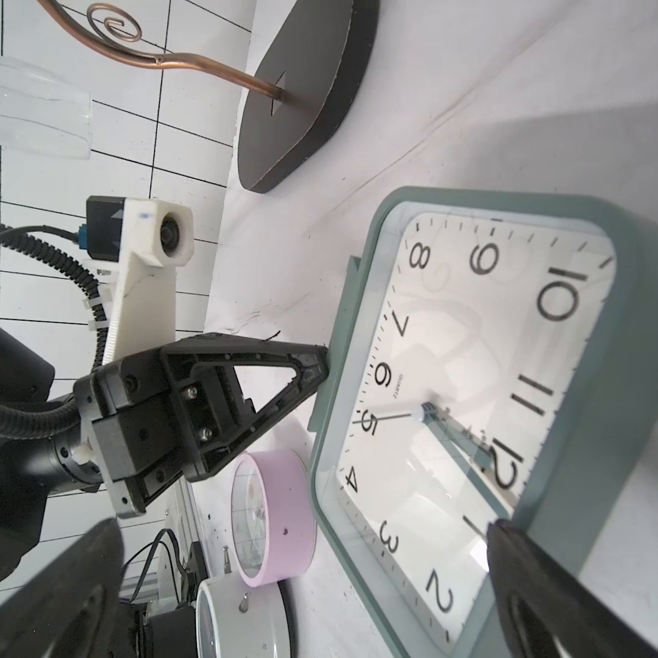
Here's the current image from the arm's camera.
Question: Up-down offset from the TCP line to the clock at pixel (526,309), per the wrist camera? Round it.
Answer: 2 in up

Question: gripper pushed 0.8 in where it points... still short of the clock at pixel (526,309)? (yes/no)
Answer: yes

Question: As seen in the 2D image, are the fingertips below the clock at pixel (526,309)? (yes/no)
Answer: yes

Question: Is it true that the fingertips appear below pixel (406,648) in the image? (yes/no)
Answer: no

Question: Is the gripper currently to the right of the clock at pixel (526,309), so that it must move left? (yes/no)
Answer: no

